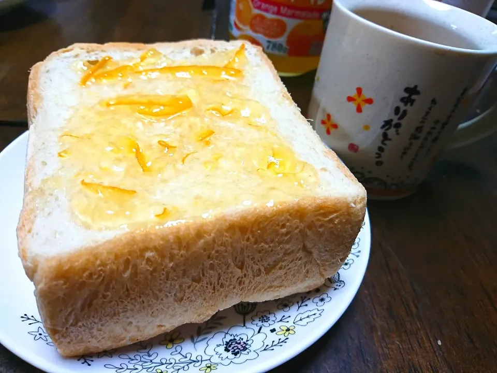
Question: Looking at this photo, what's the depth of the thick slice of toast @ column 173, row 190?
A) 38 centimetres B) 19 centimetres C) 10 centimetres
Answer: B

Question: What distance is the surface at column 493, row 262 from the camera at?
A) 48 centimetres B) 179 centimetres C) 93 centimetres D) 25 centimetres
Answer: D

Question: Report the depth value at the surface at column 464, row 272.
A) 24 centimetres B) 4 centimetres C) 7 centimetres D) 13 centimetres
Answer: A

